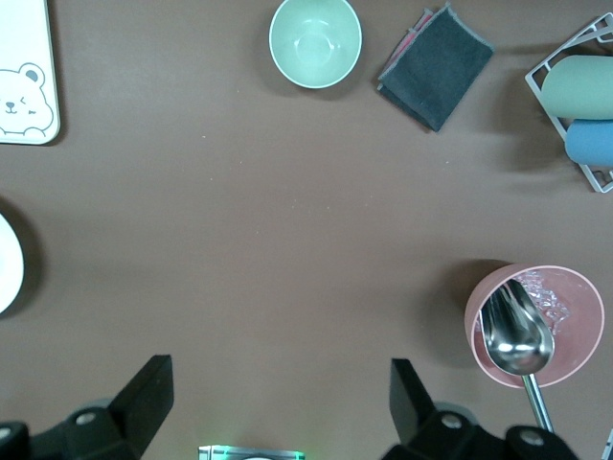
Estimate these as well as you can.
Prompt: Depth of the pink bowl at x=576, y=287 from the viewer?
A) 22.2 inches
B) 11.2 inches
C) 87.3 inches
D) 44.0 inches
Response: A) 22.2 inches

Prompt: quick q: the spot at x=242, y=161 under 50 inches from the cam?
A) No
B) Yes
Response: B) Yes

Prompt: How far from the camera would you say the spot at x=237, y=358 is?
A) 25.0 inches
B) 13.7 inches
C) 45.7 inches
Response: A) 25.0 inches

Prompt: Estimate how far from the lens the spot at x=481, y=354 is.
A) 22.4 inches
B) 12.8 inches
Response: A) 22.4 inches

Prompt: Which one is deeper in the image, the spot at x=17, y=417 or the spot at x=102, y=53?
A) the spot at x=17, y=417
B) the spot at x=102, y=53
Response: A) the spot at x=17, y=417

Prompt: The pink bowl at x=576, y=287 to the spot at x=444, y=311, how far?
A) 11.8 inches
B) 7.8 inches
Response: B) 7.8 inches

